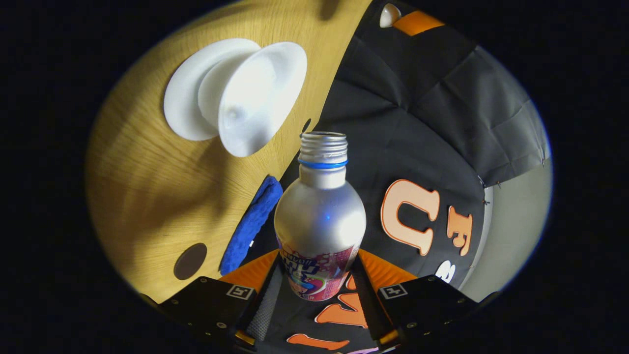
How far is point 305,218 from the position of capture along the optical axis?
0.270 feet

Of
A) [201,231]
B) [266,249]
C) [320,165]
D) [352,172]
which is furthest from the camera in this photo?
[352,172]

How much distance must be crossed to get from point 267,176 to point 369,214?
0.316 meters

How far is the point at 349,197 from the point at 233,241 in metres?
0.287

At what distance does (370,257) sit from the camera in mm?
111

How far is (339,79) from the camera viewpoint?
1.695 ft

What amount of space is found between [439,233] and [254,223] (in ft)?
2.050

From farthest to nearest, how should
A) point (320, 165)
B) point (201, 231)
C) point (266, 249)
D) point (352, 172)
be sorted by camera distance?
point (352, 172) > point (266, 249) > point (201, 231) > point (320, 165)

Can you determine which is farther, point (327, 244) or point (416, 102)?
point (416, 102)

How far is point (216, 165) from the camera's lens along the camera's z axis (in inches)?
5.62

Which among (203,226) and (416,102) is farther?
(416,102)

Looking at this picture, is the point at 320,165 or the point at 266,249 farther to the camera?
the point at 266,249

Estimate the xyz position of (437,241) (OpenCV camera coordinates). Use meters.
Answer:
(0.452, 0.255, 0.416)

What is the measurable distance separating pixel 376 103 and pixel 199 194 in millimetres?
626

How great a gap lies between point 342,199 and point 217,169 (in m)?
0.140

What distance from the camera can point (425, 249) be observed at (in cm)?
39.8

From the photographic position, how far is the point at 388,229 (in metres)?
0.419

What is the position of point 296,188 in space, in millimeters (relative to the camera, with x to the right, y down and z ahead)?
(-12, 5, 92)

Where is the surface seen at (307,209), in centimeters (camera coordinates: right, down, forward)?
(-0.5, 1.7, 8.3)

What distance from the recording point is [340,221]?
0.083m

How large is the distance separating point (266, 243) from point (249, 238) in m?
0.091

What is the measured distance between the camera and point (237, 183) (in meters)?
0.212

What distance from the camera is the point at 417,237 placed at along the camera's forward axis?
413 mm
